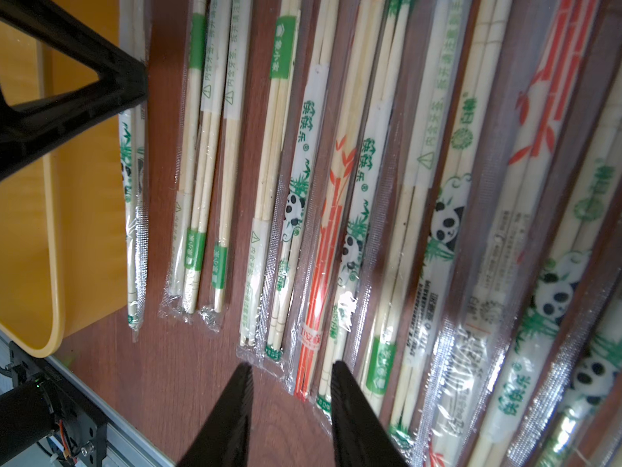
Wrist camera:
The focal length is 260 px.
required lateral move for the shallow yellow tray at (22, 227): left
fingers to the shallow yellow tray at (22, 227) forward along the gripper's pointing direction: 15.7 centimetres
